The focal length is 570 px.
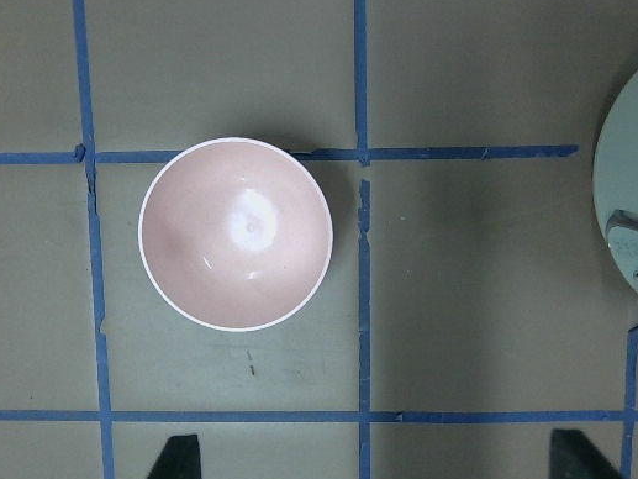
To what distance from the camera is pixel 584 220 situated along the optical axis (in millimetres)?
494

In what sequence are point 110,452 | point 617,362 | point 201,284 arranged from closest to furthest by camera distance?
point 201,284, point 617,362, point 110,452

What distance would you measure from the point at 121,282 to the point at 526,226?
36.7 centimetres

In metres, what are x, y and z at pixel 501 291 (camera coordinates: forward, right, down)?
(0.506, 0.163, 0.047)

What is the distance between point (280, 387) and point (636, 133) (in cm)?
36.2

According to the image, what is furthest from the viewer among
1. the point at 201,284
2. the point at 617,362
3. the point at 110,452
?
the point at 110,452

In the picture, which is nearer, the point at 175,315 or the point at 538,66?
the point at 538,66

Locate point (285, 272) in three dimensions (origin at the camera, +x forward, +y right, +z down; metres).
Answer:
(0.505, -0.029, 0.029)

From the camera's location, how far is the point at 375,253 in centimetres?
50.8

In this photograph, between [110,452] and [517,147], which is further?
[110,452]

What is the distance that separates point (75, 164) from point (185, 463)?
44.1cm

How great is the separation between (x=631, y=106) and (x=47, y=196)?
1.618 ft

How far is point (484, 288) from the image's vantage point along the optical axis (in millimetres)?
506

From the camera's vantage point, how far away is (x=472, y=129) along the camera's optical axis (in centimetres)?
49.0

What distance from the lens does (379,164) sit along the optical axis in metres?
0.498

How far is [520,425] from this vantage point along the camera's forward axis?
52.0 cm

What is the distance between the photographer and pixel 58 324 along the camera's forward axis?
0.534 metres

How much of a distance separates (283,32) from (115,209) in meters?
0.216

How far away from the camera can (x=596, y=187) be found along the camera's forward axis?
45.6 cm

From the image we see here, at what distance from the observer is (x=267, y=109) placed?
49.8 centimetres

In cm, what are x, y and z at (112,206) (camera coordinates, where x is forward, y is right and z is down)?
(51.8, -18.6, -2.9)

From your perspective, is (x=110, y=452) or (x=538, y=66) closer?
(x=538, y=66)

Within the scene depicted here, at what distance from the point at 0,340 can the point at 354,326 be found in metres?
0.332
